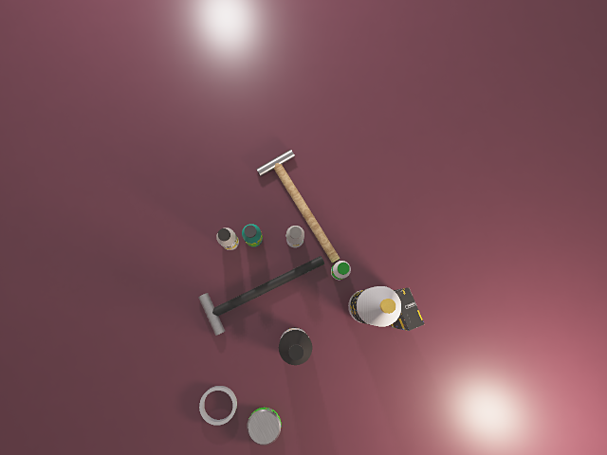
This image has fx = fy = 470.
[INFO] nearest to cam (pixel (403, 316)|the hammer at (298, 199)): Pixel (403, 316).
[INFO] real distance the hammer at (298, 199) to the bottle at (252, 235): 0.19 m.
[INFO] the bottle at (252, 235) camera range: 1.16 m.
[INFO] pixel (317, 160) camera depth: 1.33 m.
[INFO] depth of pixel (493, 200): 1.32 m.
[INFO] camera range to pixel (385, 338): 1.25 m.
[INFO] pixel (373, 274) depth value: 1.28 m.
